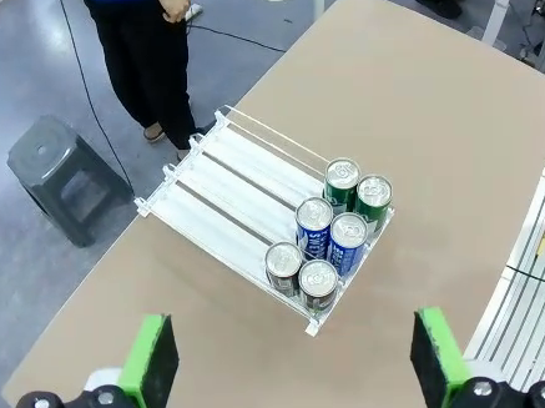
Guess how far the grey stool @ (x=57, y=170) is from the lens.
1.45 meters
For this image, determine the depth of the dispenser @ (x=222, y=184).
0.80 meters
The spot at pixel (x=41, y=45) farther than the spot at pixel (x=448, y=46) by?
1.42 meters
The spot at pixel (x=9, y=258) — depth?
1.75 meters
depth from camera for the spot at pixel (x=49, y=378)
0.67 meters
